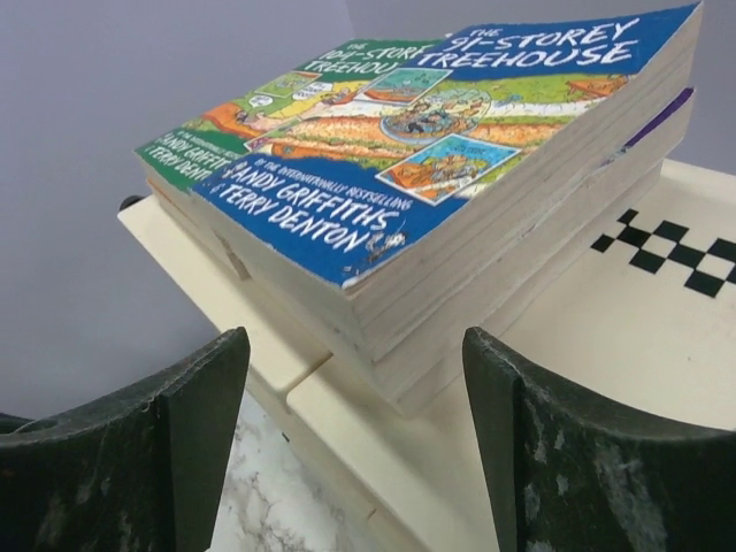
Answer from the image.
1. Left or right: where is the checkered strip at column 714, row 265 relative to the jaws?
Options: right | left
right
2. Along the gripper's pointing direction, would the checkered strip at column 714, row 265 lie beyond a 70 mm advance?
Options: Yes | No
No
